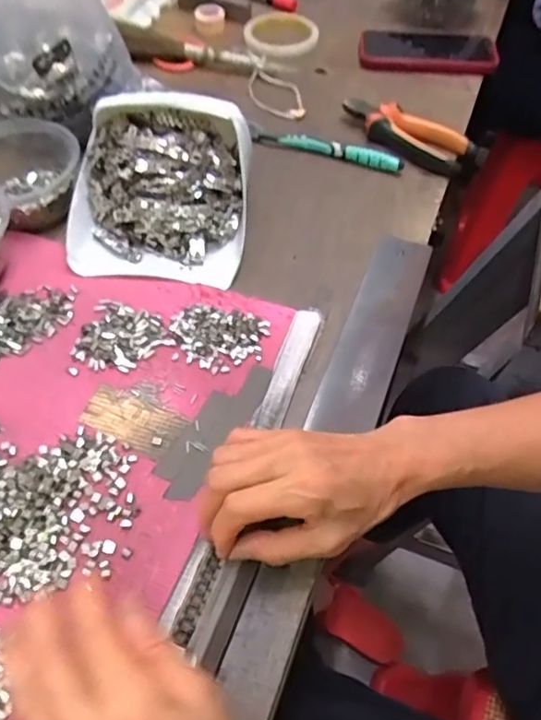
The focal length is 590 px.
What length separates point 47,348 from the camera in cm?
46.0

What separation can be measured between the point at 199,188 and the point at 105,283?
0.121 metres

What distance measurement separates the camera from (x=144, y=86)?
667 millimetres

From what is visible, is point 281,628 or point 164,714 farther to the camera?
point 281,628

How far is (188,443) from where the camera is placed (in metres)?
0.414

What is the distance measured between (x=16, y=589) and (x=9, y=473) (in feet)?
0.255

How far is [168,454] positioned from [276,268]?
0.205m

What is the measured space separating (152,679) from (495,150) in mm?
1221

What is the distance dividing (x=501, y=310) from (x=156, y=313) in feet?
2.201

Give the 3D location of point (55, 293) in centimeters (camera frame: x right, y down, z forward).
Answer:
(-18.0, -5.6, 48.9)

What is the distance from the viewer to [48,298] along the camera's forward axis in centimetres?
48.6

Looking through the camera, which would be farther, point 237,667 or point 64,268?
point 64,268

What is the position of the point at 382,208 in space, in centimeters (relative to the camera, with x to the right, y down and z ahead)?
(10.8, -14.6, 57.5)

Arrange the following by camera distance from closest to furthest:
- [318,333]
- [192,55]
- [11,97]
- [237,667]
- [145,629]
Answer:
1. [145,629]
2. [237,667]
3. [318,333]
4. [11,97]
5. [192,55]

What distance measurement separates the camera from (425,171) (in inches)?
24.26

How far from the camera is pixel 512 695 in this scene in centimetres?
52.1

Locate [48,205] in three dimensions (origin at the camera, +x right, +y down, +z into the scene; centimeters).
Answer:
(-20.1, -14.0, 53.1)

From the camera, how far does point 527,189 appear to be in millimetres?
1311

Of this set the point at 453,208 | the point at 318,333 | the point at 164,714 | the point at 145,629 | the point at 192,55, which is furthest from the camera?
the point at 453,208

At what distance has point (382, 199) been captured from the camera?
1.916 ft

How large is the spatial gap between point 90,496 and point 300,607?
0.154 metres

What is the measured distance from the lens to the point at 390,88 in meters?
0.749

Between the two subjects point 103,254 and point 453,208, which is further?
point 453,208
